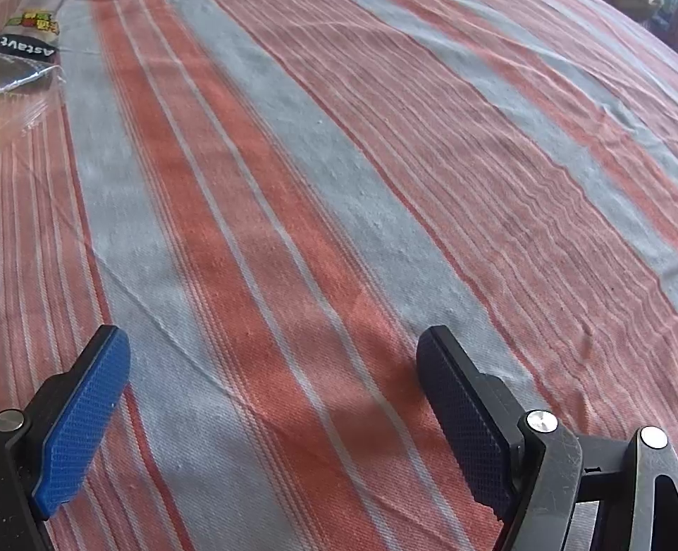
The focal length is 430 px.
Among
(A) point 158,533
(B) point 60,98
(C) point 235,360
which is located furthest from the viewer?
(B) point 60,98

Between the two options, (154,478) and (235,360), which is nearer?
(154,478)

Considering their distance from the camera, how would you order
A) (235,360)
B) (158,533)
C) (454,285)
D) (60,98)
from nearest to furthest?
(158,533) → (235,360) → (454,285) → (60,98)

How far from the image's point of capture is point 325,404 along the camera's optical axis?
11.8 centimetres

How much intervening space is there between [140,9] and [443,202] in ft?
0.776

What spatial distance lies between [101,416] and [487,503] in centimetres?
8.7

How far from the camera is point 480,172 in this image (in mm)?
172

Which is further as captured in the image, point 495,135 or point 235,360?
point 495,135

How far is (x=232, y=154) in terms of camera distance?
163 mm

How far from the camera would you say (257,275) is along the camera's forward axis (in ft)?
0.447

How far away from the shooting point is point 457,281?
14.3 centimetres

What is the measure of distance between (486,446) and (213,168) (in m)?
0.134

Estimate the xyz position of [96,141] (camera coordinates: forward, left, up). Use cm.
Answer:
(16.0, 10.4, 5.7)

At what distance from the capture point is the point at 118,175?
0.152 m

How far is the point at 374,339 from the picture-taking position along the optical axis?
0.129 m

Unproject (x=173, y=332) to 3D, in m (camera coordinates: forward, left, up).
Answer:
(0.123, 0.048, -0.018)

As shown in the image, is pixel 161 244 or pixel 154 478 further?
pixel 161 244

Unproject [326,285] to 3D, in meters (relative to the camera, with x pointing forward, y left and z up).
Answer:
(0.137, 0.004, -0.003)

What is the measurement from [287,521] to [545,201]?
151 millimetres

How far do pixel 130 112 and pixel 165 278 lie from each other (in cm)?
9.4

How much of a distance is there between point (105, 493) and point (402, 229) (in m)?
0.127

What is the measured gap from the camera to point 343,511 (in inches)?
4.04

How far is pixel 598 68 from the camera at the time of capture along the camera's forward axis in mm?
245
